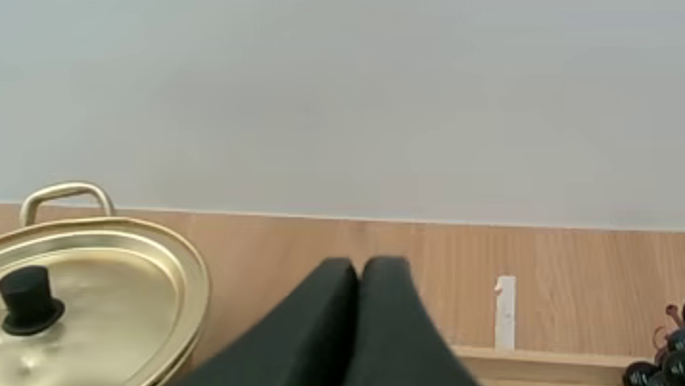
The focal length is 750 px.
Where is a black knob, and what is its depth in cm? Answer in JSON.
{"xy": [33, 310], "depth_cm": 35.9}
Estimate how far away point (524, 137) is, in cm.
52.9
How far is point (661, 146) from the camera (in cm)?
52.3
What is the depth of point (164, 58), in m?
0.53
